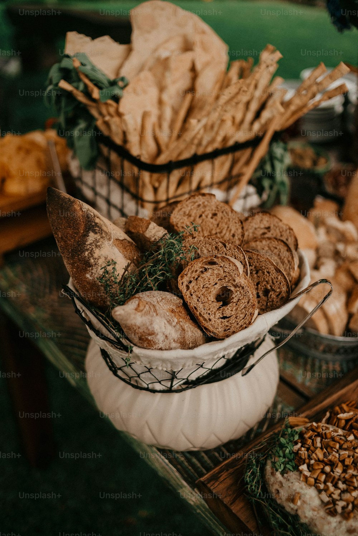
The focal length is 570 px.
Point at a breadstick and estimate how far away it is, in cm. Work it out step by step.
Pixel: (255, 159)
Opposite edges: (231, 205), (279, 116)
Apparent size = √((279 − 231)² + (205 − 116)²) = 101 px
Actual size ≈ 15.4 cm
Distance = focal length × actual size / apparent size = 570 × 15.4 / 101 = 86.9 cm
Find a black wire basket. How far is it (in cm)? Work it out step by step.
Pixel: (160, 180)
Opposite edges: (76, 187), (242, 171)
Apparent size = √((242 − 76)² + (187 − 171)²) = 167 px
Actual size ≈ 25.6 cm
Distance = focal length × actual size / apparent size = 570 × 25.6 / 167 = 87.4 cm
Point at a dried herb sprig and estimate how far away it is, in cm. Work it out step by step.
Pixel: (147, 268)
Opposite edges: (106, 293), (198, 227)
Apparent size = √((198 − 106)² + (293 − 227)²) = 113 px
Actual size ≈ 12.3 cm
Distance = focal length × actual size / apparent size = 570 × 12.3 / 113 = 62.0 cm
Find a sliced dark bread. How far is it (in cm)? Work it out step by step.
Pixel: (218, 295)
Opposite edges: (196, 259), (242, 329)
Apparent size = √((242 − 196)² + (329 − 259)²) = 84 px
Actual size ≈ 8.8 cm
Distance = focal length × actual size / apparent size = 570 × 8.8 / 84 = 59.7 cm
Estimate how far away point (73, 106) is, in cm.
89.8
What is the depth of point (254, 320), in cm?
59.7
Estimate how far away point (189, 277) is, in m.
0.60
